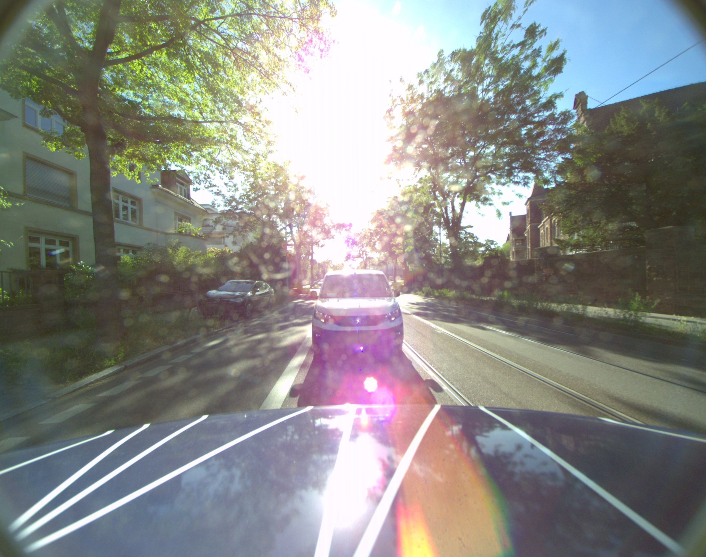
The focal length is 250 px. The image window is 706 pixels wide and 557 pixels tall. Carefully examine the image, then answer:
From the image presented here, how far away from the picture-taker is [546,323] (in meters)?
8.27

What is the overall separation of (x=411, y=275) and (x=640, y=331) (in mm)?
31762

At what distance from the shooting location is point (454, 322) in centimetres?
922

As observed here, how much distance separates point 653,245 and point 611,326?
3741 mm

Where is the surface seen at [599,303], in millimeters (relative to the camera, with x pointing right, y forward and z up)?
(9936, 10067, -887)

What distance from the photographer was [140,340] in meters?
5.80

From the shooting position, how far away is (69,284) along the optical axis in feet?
25.1

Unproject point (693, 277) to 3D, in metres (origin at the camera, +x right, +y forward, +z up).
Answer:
(10.01, 7.33, 0.11)

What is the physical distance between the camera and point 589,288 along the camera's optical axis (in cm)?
1046

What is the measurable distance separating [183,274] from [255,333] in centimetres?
903

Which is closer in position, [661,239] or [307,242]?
[661,239]

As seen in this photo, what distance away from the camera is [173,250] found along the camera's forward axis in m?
18.4

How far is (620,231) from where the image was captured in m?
14.7

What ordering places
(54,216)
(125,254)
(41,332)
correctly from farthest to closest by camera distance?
(125,254), (54,216), (41,332)

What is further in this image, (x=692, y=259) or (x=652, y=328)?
(x=692, y=259)

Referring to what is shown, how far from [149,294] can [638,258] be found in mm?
18789

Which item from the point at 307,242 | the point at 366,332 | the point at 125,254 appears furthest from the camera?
the point at 307,242

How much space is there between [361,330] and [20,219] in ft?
51.1

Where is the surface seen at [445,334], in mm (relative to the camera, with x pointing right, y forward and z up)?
(2641, 7194, -1544)

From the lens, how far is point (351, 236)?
73.3 m

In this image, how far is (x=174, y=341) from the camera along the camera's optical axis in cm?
642

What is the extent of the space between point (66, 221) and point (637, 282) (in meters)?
24.2

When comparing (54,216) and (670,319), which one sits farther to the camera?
(54,216)
